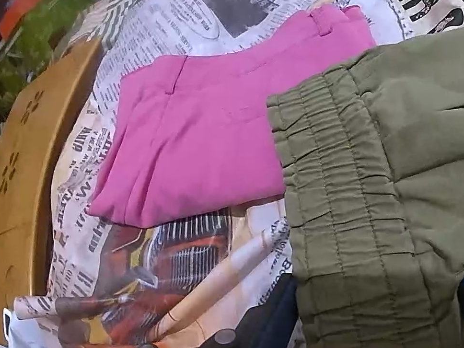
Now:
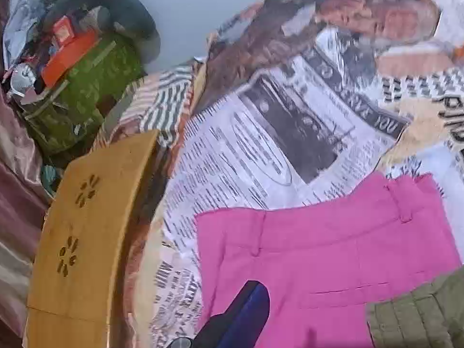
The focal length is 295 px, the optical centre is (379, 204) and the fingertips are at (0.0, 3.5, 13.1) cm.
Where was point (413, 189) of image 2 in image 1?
[336, 11]
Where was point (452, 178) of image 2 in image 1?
[381, 8]
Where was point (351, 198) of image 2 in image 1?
[273, 37]
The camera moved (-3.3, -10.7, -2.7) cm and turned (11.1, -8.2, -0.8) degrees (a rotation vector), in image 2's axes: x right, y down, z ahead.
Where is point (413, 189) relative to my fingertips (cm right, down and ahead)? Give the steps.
In image 1: (336, 11)
Lens distortion: too large to triangulate
Estimated depth ≈ 26.9 cm
Right of the camera = (x − centre x) × depth ÷ focal length = (413 − 379) × 26.9 ÷ 295 = 3.1 cm
Down from the camera = (y − centre y) × depth ÷ focal length = (189 − 204) × 26.9 ÷ 295 = -1.4 cm
From the fingertips = (right, down, depth) − fingertips = (3.1, -1.4, 26.9) − (0.0, 3.5, 13.1) = (3.1, -4.9, 13.8) cm
Between the fingers? no
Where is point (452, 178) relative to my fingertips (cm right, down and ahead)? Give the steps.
In image 1: (381, 8)
Lens distortion: too large to triangulate
Estimated depth ≈ 28.0 cm
Right of the camera ≈ 7.1 cm
Down from the camera ≈ -2.5 cm
From the fingertips = (right, down, depth) − fingertips = (7.1, -2.5, 28.0) − (0.0, 3.5, 13.1) = (7.1, -6.0, 14.9) cm
Between the fingers? no
